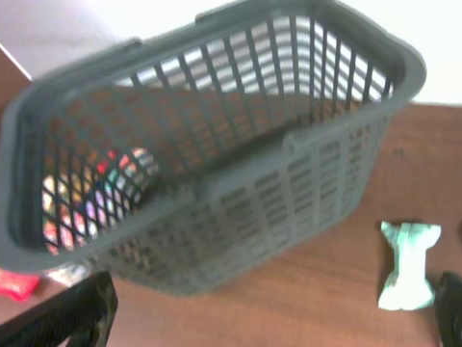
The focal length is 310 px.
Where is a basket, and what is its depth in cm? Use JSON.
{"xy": [190, 146], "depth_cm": 58.4}
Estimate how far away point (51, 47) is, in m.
0.833
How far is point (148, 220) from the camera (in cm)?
25.9
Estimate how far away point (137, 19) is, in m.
0.693
